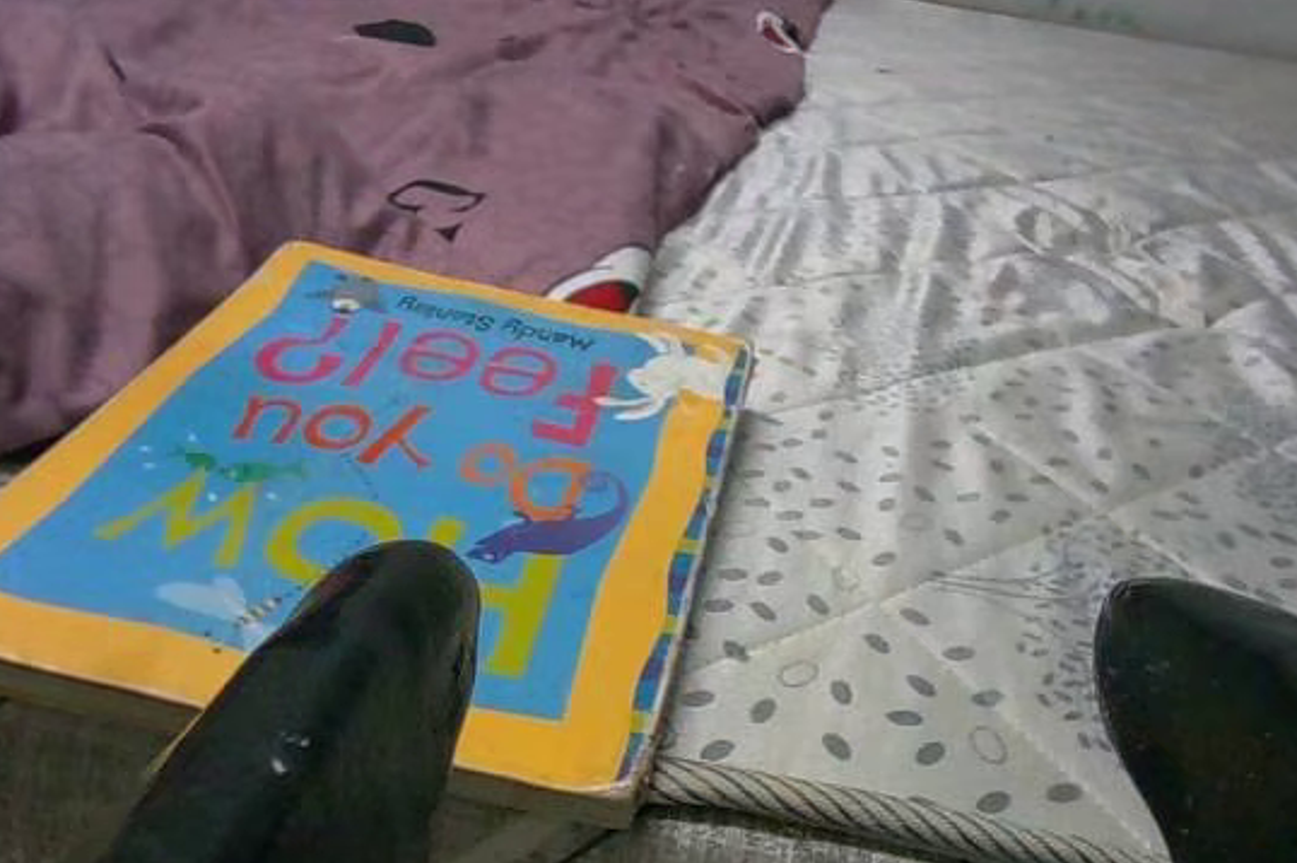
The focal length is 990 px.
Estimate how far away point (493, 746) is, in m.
0.209
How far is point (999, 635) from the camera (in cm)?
27.3
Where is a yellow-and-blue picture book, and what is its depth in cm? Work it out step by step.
Pixel: (367, 495)
Opposite edges: (71, 431), (698, 578)
Apparent size = √((698 - 71)² + (578 - 431)²) = 644 px
Actual size ≈ 17.0 cm
Depth = focal length × actual size / apparent size = 990 × 17.0 / 644 = 26.1 cm
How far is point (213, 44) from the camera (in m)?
0.628
